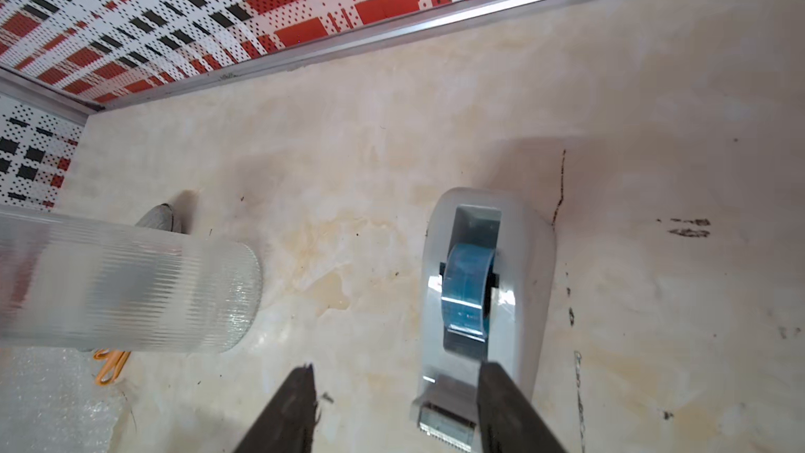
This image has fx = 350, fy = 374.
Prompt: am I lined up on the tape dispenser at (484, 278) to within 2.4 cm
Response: No

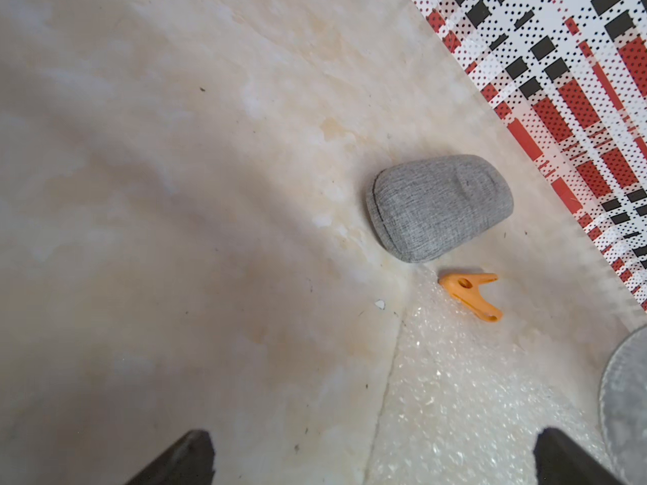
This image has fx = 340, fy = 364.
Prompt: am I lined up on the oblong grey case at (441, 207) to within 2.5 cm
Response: No

